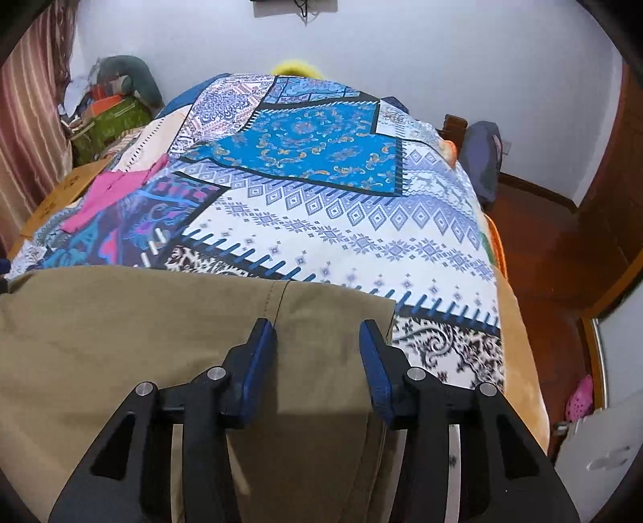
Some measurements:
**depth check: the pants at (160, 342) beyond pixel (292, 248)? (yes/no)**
No.

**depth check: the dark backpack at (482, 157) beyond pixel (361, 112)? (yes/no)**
Yes.

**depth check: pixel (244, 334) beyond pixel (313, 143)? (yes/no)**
No.

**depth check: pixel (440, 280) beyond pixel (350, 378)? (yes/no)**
Yes.

